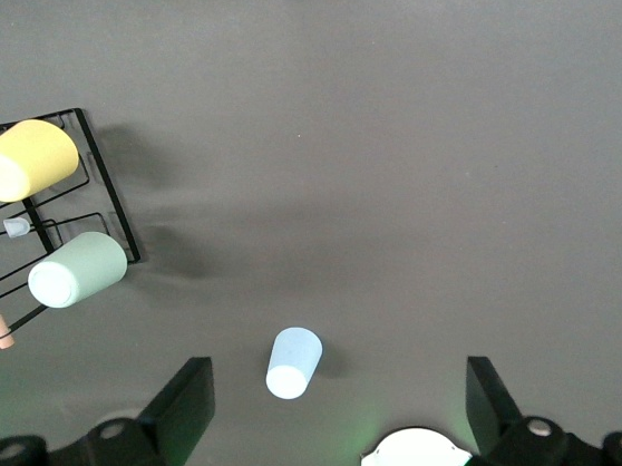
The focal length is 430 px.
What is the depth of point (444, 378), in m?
0.679
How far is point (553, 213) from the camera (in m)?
0.578
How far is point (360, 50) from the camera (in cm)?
52.4
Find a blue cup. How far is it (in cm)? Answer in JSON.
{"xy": [294, 362], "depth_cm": 58.5}
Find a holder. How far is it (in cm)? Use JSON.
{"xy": [103, 191], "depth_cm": 60.7}
